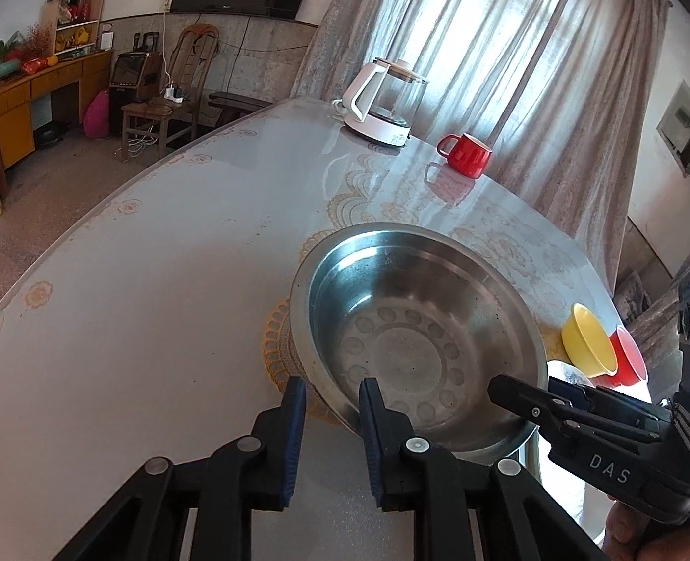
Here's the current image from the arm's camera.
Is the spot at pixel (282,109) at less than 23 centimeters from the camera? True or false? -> false
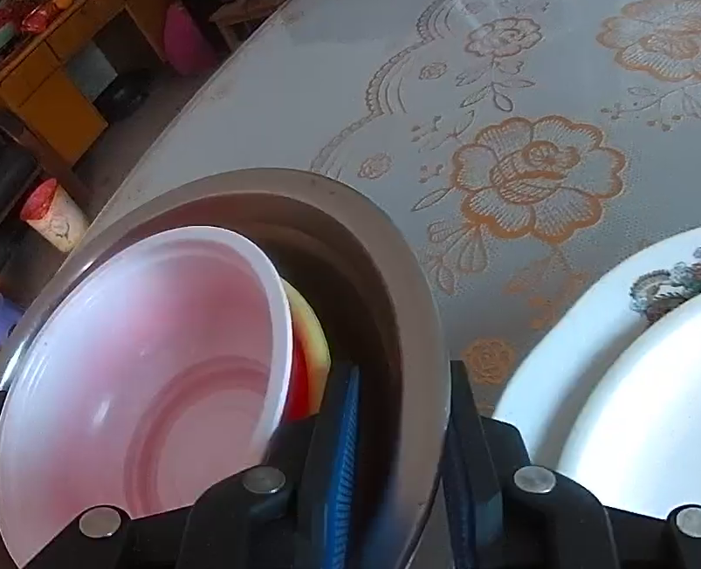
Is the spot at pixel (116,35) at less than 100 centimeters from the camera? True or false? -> false
